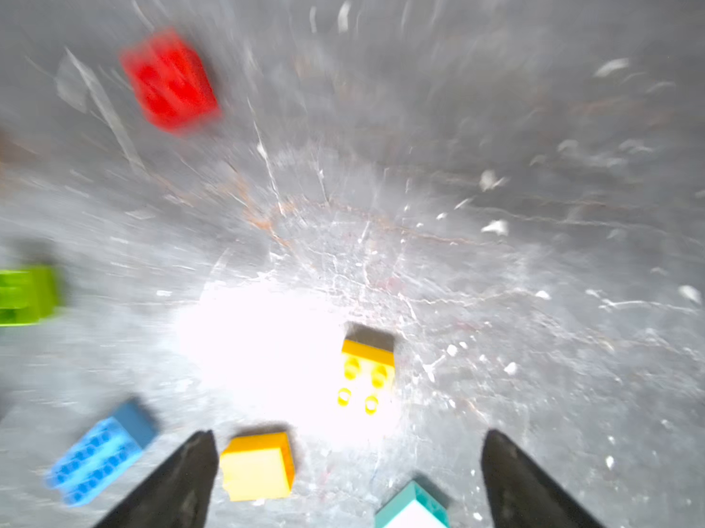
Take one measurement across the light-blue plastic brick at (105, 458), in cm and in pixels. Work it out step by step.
True size ≈ 3.2 cm
Opposite edges: (84, 436), (120, 474)
Apparent size = √((120 − 84)² + (474 − 436)²) = 52 px
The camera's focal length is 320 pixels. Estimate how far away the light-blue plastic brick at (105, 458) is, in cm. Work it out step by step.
Distance from the camera = focal length × true size ÷ apparent size = 320 × 3.2 ÷ 52 = 19.7 cm
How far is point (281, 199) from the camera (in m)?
0.188
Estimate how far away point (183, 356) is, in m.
0.211
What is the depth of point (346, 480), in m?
0.217
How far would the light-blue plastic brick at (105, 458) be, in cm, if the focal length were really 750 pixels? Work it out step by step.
Distance from the camera = focal length × true size ÷ apparent size = 750 × 3.2 ÷ 52 = 46.2 cm
